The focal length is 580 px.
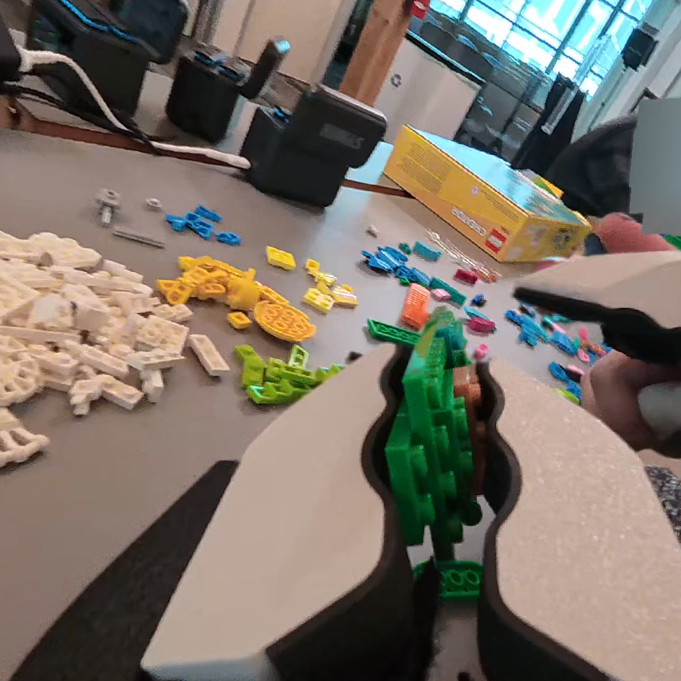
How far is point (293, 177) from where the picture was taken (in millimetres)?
476

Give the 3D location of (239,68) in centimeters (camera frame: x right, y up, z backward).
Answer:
(-7.1, 21.1, -51.2)

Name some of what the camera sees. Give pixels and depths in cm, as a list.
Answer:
- green brick-built plate assembly (430, 433): 9.5 cm
- yellow box (482, 194): 64.8 cm

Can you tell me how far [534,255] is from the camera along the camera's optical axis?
2.329 ft

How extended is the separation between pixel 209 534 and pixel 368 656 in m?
0.028

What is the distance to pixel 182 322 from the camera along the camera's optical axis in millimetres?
284

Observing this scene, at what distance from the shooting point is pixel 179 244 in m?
0.347

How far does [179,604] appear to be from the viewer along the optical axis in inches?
2.82

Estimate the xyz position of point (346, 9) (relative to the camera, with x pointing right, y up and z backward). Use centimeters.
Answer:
(13.3, 264.5, -513.8)

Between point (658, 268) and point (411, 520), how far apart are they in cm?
11.0

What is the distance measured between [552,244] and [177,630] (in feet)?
2.443

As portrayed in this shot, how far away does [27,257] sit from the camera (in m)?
0.265

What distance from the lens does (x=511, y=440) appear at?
0.094 metres

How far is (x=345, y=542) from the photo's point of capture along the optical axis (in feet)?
0.255
